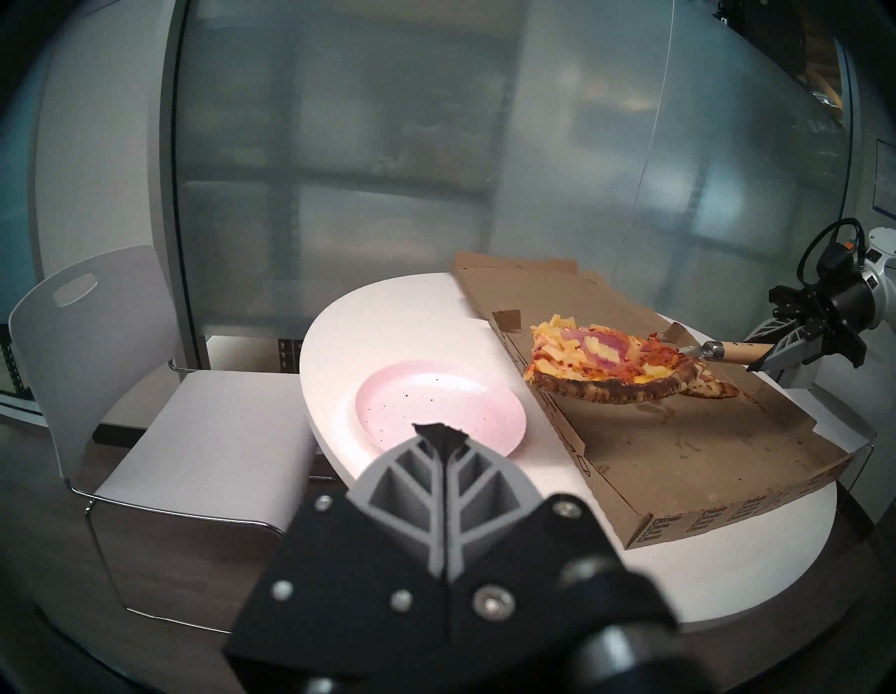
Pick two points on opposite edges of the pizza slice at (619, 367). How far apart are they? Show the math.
Actual span ≈ 14.5 cm
Opposite edges: (532, 349), (692, 382)
Span in the image = √((692 - 532)² + (382 - 349)²) = 163 px
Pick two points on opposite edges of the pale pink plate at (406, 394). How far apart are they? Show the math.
Actual span ≈ 19.2 cm
Opposite edges: (355, 403), (524, 410)
Span in the image = √((524 - 355)² + (410 - 403)²) = 169 px
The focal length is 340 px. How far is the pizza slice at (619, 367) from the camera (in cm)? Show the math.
Distance from the camera = focal length · actual span / span in the image = 340 · 14.5 / 163 = 30.2 cm
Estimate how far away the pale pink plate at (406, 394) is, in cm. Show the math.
Distance from the camera = focal length · actual span / span in the image = 340 · 19.2 / 169 = 38.6 cm
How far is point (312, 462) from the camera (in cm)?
69.7
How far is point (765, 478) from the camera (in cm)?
33.4
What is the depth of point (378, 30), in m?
0.72
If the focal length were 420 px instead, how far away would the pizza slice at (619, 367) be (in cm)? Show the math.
Distance from the camera = focal length · actual span / span in the image = 420 · 14.5 / 163 = 37.4 cm
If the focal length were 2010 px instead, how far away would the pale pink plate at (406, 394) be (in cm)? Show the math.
Distance from the camera = focal length · actual span / span in the image = 2010 · 19.2 / 169 = 228.4 cm
